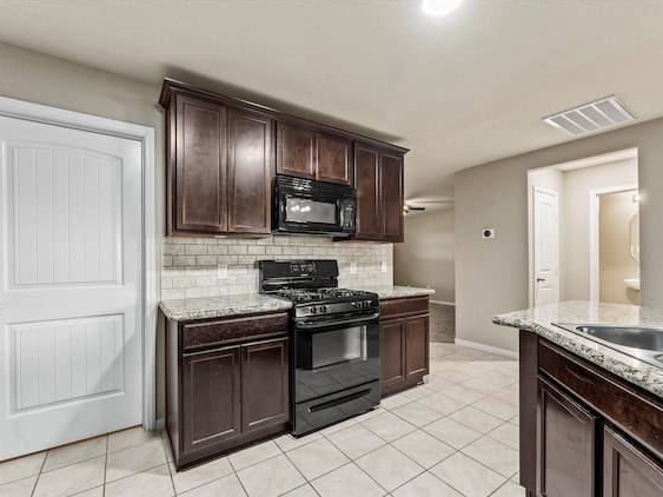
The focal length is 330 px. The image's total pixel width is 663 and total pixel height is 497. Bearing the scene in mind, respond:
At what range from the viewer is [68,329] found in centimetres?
207

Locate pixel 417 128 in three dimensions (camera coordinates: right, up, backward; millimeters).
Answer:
(834, 1169, -3240)

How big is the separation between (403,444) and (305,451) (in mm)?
644

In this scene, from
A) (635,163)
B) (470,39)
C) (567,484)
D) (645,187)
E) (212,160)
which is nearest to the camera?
(567,484)

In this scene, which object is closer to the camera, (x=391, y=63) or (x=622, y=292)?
(x=391, y=63)

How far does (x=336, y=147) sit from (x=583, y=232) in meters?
3.76

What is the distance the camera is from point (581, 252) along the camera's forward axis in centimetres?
453

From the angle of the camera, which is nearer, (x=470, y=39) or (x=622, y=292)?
(x=470, y=39)

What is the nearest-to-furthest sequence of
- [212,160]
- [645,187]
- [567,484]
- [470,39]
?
1. [567,484]
2. [470,39]
3. [212,160]
4. [645,187]

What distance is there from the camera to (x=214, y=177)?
2.28 metres

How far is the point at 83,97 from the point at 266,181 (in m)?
1.28

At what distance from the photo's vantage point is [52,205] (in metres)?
2.02

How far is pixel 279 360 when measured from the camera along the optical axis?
2208 millimetres

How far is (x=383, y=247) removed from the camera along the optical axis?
12.1 ft

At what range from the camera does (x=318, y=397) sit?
2.33m

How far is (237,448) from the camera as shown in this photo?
208 cm

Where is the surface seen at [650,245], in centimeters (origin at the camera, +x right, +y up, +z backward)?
(279, 3, -296)

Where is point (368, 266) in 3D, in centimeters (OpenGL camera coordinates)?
(39, -20, -357)

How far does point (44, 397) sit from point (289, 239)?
6.53ft

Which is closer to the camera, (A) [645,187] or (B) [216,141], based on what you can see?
(B) [216,141]

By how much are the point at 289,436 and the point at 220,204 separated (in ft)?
5.51

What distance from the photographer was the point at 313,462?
1.97 meters

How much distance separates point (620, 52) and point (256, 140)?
2365 mm
